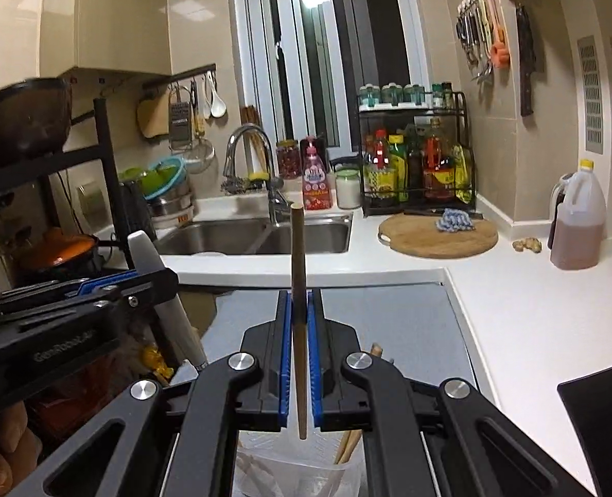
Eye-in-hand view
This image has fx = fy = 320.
Question: how far away is the spot at column 198, row 46 from the camera in this shot
[A] 162.5 cm
[B] 107.1 cm
[C] 374.1 cm
[D] 246.6 cm
Answer: [B] 107.1 cm

Question: I'm wondering how far the fork handle seen at column 144, row 252 is from the spot at column 57, row 45.
[A] 48.0 cm
[B] 69.9 cm
[C] 148.3 cm
[D] 101.8 cm
Answer: [D] 101.8 cm

Question: Is it more than 200 cm from the camera to the spot at column 413, row 222?
[A] Yes
[B] No
Answer: [B] No

Question: For this image, determine the depth of the spot at column 353, row 291.
[A] 70.0 cm
[B] 102.0 cm
[C] 33.0 cm
[D] 48.1 cm
Answer: [A] 70.0 cm

Question: Does the camera see the fork handle seen at column 144, row 252 at a greater distance than the spot at column 249, row 200?
[A] Yes
[B] No
Answer: [B] No

